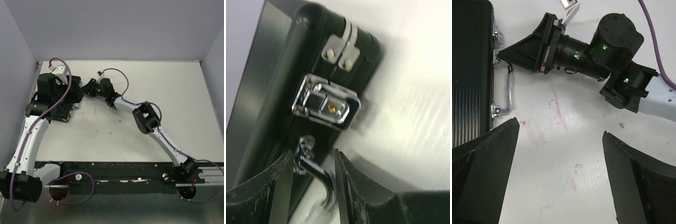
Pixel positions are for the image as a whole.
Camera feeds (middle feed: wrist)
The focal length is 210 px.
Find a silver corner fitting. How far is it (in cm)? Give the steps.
Position in the image: (339, 50)
Endpoints: (334, 64), (355, 26)
Size in pixels = sqrt((355 - 334)**2 + (64 - 26)**2) = 43 px
True size ~ 2.5 cm
Depth = focal length * true size / size in pixels = 210 * 2.5 / 43 = 12.2 cm
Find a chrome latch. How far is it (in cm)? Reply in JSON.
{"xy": [325, 106], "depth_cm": 13.5}
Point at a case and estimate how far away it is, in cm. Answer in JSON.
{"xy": [284, 69], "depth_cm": 12.7}
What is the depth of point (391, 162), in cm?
12.0
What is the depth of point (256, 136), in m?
0.15
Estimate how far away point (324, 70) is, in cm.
12.9
